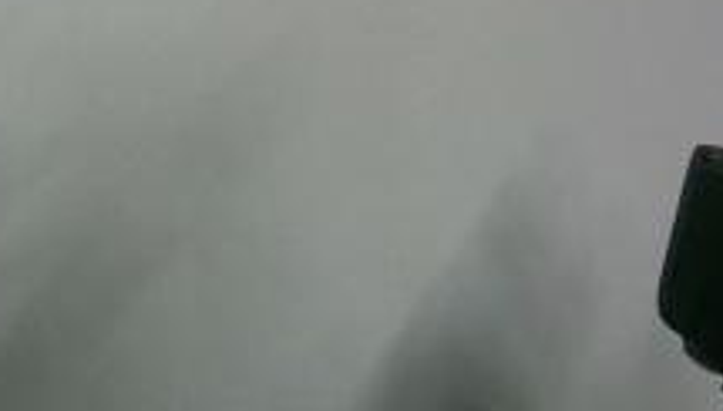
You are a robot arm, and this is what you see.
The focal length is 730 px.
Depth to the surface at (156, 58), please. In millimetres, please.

The surface at (156, 58) sits about 130mm away.

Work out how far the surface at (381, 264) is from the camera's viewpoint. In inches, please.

5in, roughly.

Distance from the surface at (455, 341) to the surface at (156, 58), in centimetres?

Estimated: 7cm.

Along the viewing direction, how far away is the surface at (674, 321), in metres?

0.10m from the camera.

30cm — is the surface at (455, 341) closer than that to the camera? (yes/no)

Yes

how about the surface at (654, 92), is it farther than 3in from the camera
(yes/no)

Yes

